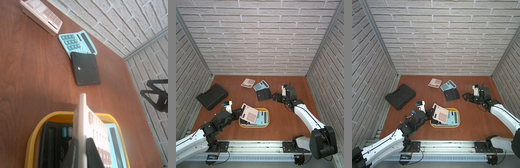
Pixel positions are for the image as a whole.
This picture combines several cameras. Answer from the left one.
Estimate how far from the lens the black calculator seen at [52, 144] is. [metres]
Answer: 0.151 metres
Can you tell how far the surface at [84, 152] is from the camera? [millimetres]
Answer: 74 millimetres
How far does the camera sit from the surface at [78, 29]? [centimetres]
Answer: 48.8 centimetres
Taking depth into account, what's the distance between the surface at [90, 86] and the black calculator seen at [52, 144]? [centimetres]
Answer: 25.4 centimetres
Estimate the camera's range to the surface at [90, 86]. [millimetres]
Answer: 382 millimetres
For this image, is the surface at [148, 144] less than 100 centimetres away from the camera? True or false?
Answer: true
